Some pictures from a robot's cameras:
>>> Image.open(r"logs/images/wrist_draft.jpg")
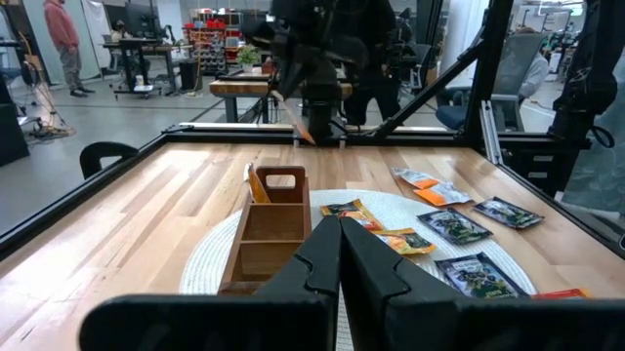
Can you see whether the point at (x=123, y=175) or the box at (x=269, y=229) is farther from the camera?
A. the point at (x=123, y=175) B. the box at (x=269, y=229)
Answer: A
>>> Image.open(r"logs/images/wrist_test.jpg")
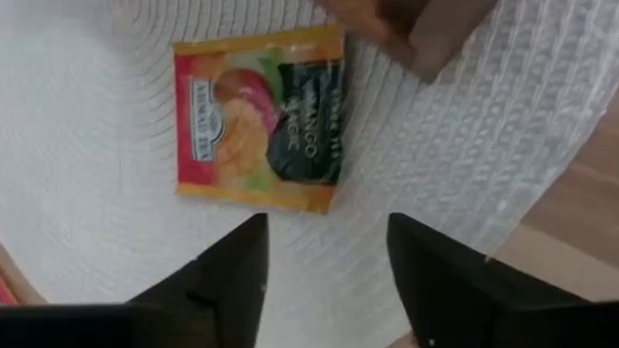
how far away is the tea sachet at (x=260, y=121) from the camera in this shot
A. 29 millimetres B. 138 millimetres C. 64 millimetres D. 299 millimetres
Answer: B
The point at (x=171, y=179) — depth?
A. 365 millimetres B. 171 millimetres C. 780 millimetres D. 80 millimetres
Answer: B
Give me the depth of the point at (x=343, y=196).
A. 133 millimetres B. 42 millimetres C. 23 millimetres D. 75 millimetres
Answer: A
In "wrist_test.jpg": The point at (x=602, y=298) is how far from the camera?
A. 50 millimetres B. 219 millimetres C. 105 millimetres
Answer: C
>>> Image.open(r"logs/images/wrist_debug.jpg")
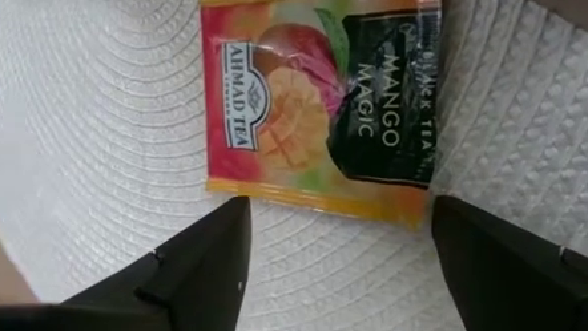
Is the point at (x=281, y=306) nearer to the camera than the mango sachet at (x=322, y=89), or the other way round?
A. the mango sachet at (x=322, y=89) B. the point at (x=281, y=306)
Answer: A
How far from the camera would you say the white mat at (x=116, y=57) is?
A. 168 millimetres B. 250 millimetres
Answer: A
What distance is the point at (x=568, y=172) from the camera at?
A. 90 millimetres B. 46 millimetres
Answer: A
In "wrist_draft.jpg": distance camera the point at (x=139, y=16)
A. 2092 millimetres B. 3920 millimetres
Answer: B
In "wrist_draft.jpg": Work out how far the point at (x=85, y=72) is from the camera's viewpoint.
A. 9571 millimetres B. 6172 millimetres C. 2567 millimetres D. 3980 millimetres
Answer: D
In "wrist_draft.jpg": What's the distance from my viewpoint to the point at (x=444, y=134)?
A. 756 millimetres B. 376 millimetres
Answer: A
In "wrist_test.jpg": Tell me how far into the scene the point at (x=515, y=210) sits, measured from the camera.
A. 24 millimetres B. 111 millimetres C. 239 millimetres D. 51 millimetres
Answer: B
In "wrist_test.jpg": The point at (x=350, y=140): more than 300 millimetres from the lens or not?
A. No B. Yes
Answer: A
